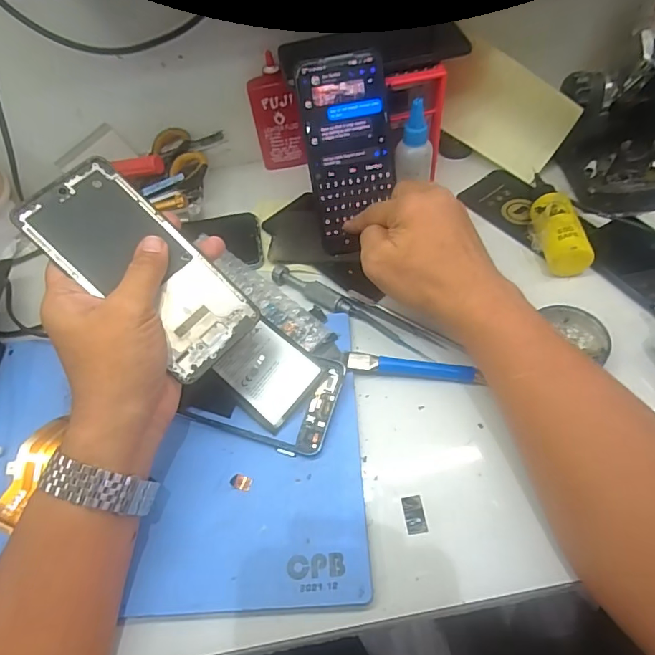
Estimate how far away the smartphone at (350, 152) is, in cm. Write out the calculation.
Edge pixels: (321, 58), (355, 252)
Actual span across the line of sight ≈ 18.0 cm
Span in the image = √((355 − 321)² + (252 − 58)²) = 197 px
Focal length ≈ 460 px
Distance = focal length × actual span ÷ span in the image = 460 × 18.0 ÷ 197 = 42.0 cm
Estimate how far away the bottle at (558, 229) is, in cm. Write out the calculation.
Edge pixels: (541, 194), (577, 276)
Actual span across the line of sight ≈ 8.5 cm
Span in the image = √((577 − 541)² + (276 − 194)²) = 90 px
Distance = focal length × actual span ÷ span in the image = 460 × 8.5 ÷ 90 = 43.4 cm
